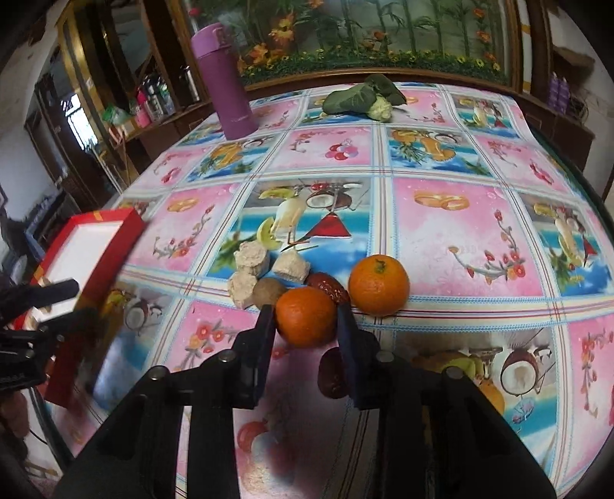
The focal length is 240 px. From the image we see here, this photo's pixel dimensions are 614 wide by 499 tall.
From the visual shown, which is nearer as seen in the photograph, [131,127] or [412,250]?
[412,250]

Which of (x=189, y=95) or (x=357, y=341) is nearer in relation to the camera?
(x=357, y=341)

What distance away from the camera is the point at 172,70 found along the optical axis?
39.71 inches

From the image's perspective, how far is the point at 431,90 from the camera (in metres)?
0.330

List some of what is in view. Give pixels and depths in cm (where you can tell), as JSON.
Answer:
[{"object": "tablecloth", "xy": [453, 246], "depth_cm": 15.0}, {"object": "red date", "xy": [328, 289]}]

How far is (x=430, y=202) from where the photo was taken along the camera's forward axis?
0.183 metres

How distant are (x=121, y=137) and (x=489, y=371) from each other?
2250 mm

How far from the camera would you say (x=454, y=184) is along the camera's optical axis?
19.3 centimetres

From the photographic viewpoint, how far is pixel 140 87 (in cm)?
117.7

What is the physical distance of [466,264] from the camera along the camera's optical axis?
13.8 cm

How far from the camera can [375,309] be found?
11.9 centimetres

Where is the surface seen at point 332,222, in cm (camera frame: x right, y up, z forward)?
(2.3, 2.5, 19.0)

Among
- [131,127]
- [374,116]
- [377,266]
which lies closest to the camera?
[377,266]

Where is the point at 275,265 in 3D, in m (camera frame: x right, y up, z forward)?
(-0.018, -0.008, 0.150)

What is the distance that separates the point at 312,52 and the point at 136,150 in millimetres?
1644

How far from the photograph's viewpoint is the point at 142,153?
1.609m

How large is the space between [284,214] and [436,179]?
154mm

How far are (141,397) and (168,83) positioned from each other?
1741mm
